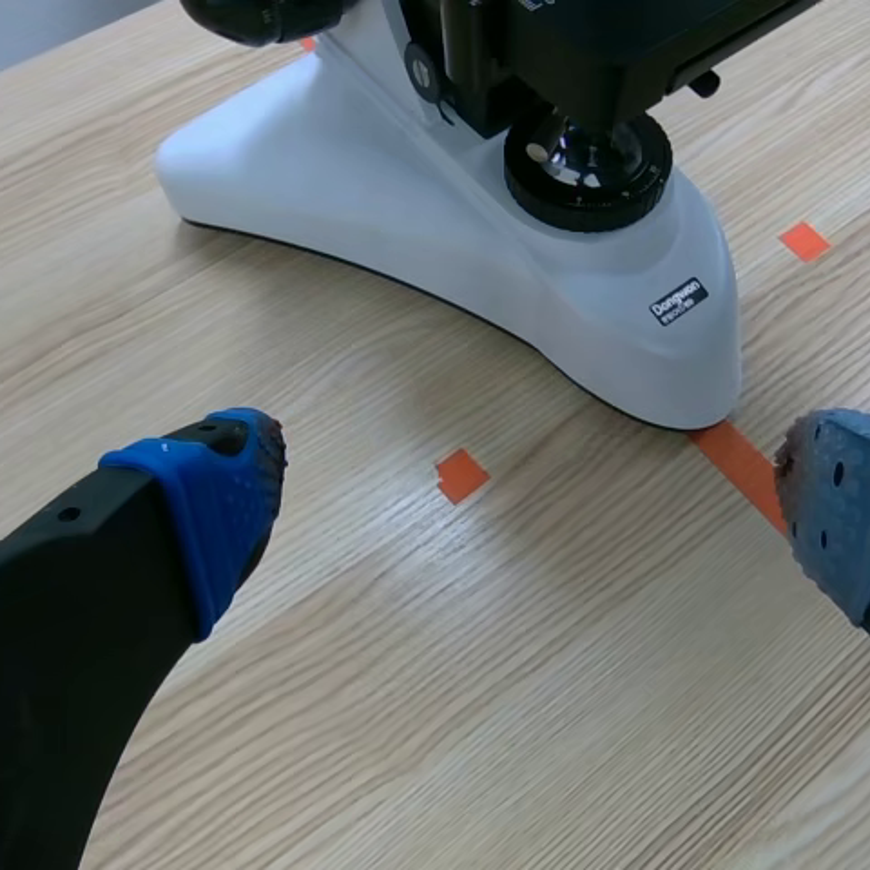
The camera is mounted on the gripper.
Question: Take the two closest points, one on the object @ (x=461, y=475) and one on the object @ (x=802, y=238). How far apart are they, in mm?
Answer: 196 mm

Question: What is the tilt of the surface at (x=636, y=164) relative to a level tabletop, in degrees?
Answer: 17 deg

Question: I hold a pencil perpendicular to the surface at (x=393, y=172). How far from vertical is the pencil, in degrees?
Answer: 26 deg

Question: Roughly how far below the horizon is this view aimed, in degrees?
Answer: 63 deg

